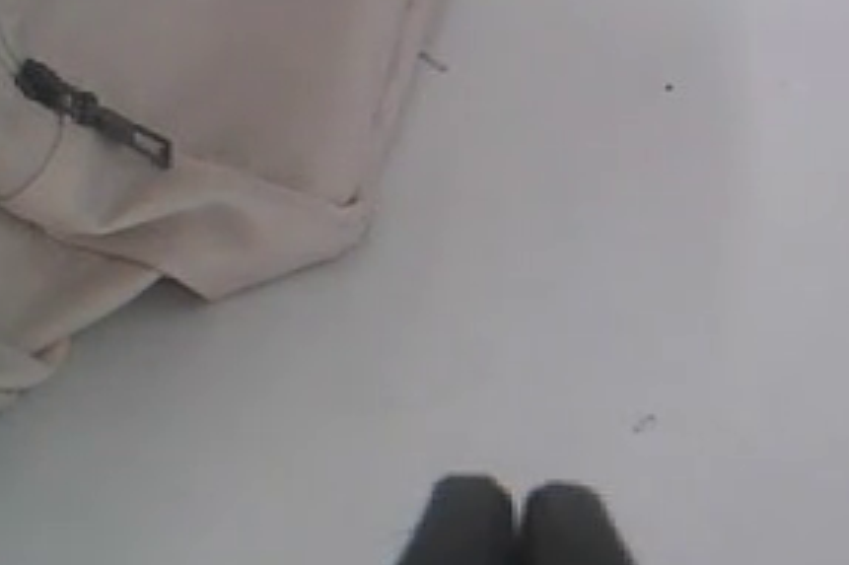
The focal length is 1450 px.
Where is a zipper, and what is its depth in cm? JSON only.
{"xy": [36, 81], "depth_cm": 34.2}
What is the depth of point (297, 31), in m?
0.425
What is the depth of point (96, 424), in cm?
34.9
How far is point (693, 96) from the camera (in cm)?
48.7
